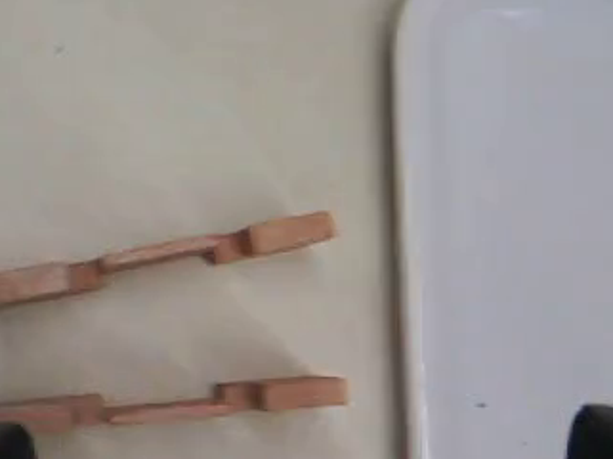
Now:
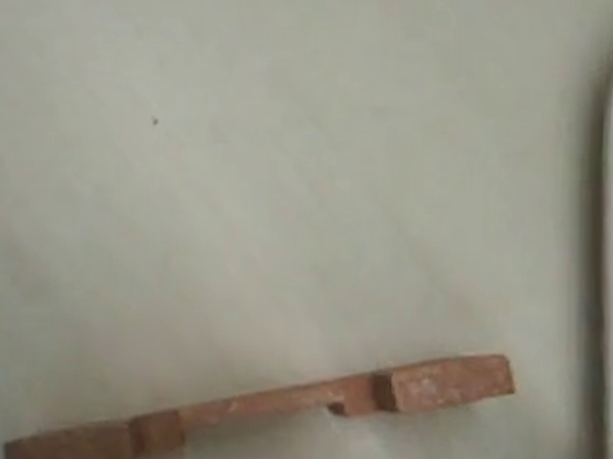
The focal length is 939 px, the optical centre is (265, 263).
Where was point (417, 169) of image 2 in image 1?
[259, 89]
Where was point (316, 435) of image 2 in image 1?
[193, 281]
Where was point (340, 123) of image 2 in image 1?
[202, 54]
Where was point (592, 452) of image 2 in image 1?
[385, 286]
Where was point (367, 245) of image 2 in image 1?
[225, 145]
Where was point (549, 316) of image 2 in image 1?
[354, 193]
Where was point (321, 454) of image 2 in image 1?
[198, 294]
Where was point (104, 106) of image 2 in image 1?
[23, 40]
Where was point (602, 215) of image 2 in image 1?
[389, 121]
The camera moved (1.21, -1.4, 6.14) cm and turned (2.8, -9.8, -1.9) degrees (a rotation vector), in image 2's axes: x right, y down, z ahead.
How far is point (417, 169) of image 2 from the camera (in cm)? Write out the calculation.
Match in image 1: (259, 89)
Lens distortion: small
Without the rotation = (259, 89) rotated by (-2.8, 9.8, 1.9) degrees = (426, 137)
Parallax in y = 137 − 169 = -32 px
Pixels from centre = 137 − 263 = -126 px
Depth = (focal length × move down − pixels from centre × move ahead) ÷ parallax = (939 × (-1.4) − (-126) × 6.14) ÷ (-32) = (-1314.6 − (-773.64)) ÷ (-32) = -540.96 ÷ (-32) = 16.9 cm
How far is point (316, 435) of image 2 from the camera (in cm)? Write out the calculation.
Match in image 1: (193, 281)
Lens distortion: small
Without the rotation = (193, 281) rotated by (-2.8, 9.8, 1.9) degrees = (353, 327)
Parallax in y = 327 − 435 = -108 px
Pixels from centre = 327 − 263 = 64 px
Depth = (focal length × move down − pixels from centre × move ahead) ÷ parallax = (939 × (-1.4) − 64 × 6.14) ÷ (-108) = (-1314.6 − 392.96) ÷ (-108) = -1707.56 ÷ (-108) = 15.8 cm
